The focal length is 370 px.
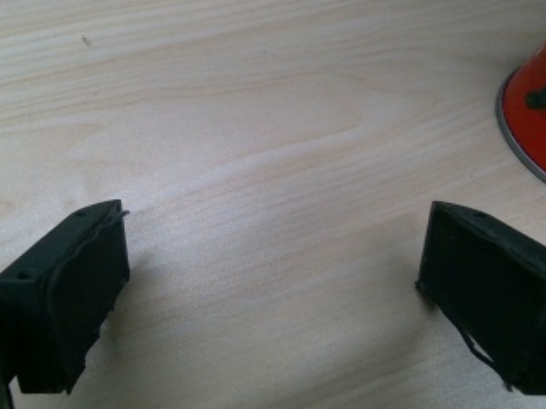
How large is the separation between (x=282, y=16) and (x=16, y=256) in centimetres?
13.5

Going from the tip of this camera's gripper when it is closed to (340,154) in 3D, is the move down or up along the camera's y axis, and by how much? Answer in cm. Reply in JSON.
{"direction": "up", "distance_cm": 2.3}

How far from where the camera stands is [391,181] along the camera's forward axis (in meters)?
0.12

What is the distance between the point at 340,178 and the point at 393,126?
30 mm

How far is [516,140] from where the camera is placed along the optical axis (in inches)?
5.12

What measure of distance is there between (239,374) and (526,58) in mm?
160

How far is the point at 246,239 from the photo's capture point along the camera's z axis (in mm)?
108

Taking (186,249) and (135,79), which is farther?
(135,79)

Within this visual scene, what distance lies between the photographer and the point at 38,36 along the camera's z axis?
141 mm

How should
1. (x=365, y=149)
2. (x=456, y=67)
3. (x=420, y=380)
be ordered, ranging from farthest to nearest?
(x=456, y=67) > (x=365, y=149) > (x=420, y=380)

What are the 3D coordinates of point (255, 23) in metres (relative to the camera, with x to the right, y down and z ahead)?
(-0.008, -0.076, 0.154)

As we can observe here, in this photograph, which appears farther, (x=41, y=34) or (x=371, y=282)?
(x=41, y=34)

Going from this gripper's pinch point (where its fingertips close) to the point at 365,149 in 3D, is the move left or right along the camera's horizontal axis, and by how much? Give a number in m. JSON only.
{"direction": "right", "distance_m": 0.030}

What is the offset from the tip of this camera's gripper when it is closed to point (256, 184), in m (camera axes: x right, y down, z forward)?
(-0.006, -0.013, 0.004)

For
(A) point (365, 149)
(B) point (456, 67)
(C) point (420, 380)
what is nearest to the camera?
(C) point (420, 380)

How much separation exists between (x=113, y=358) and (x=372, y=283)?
71 millimetres

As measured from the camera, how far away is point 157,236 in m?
0.11

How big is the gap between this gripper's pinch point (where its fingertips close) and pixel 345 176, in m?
0.03

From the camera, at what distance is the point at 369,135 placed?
130 mm

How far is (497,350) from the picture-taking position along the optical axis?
0.07 m

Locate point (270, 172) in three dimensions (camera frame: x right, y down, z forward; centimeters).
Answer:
(-0.1, -1.0, 12.0)

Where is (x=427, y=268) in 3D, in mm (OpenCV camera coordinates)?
(37, 16, 93)

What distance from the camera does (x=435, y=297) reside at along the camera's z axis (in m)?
0.09

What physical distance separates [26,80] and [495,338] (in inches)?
6.38

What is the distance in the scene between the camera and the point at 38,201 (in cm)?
10.8

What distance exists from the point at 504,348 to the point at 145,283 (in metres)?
0.08
